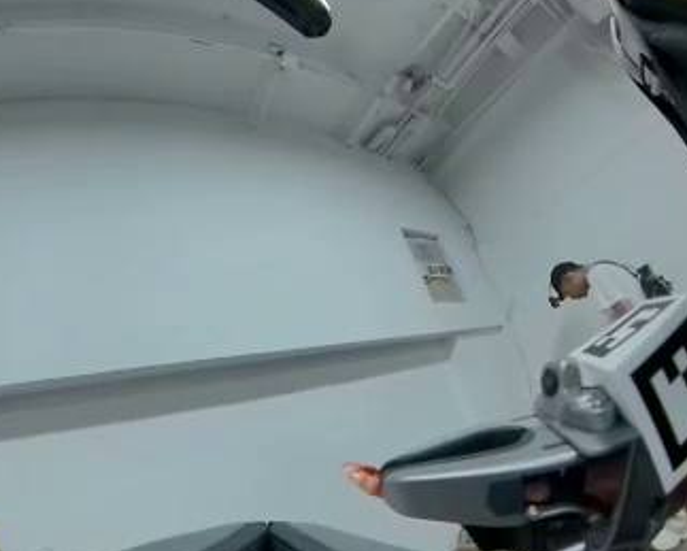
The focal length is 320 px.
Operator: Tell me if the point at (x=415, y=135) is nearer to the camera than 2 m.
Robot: No.
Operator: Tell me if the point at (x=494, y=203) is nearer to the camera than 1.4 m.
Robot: No.
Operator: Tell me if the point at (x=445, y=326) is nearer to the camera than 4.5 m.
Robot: Yes.
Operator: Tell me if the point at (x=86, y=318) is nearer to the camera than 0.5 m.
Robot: No.
